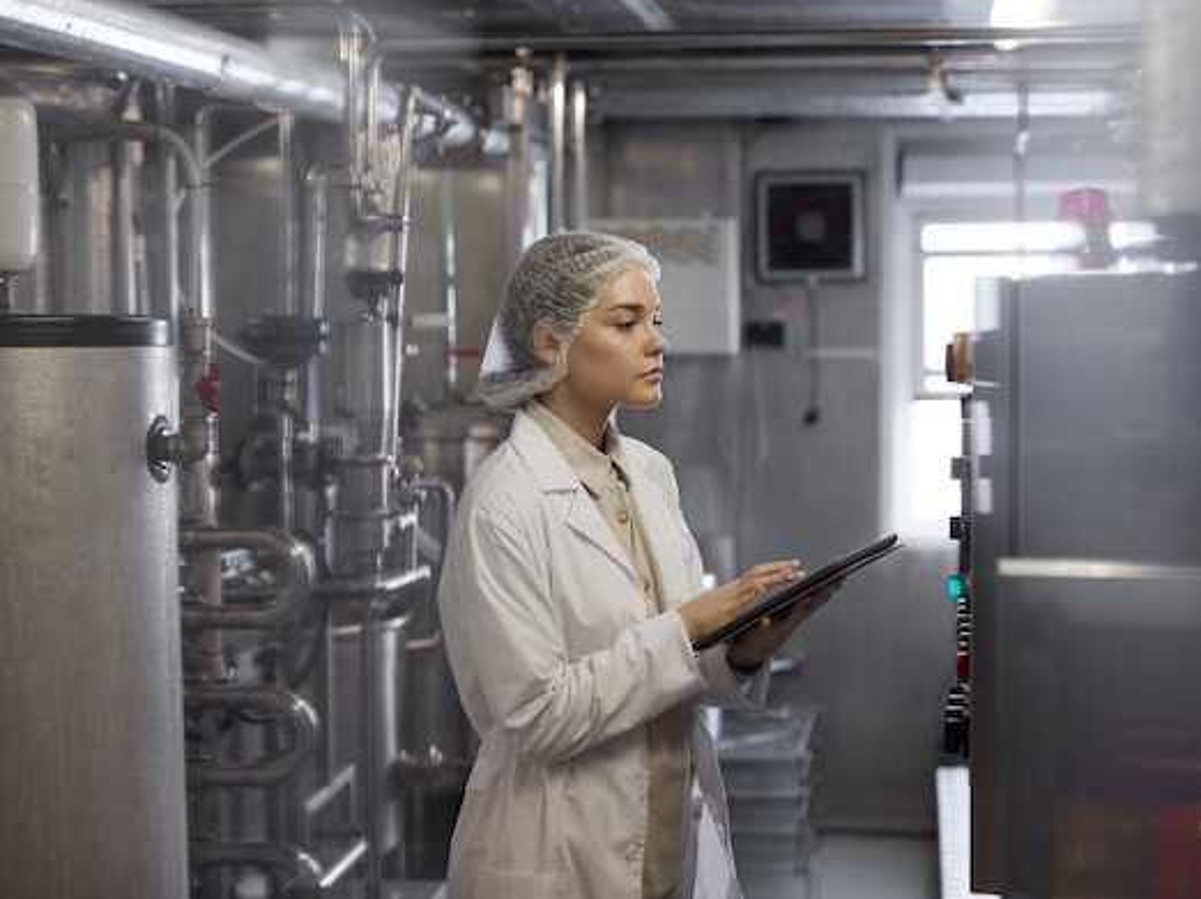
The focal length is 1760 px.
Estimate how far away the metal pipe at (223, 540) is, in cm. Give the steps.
Edge pixels: (181, 552), (314, 552)
True size ≈ 28.7 cm
Size in the image = 314 - 181 = 133 px
Distance = focal length · true size / size in the image = 1760 · 28.7 / 133 = 379.8 cm
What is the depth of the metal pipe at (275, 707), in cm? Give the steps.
Edge pixels: (186, 708), (314, 709)
True size ≈ 28.3 cm
Size in the image = √((314 - 186)² + (709 - 708)²) = 128 px
Distance = focal length · true size / size in the image = 1760 · 28.3 / 128 = 389.1 cm
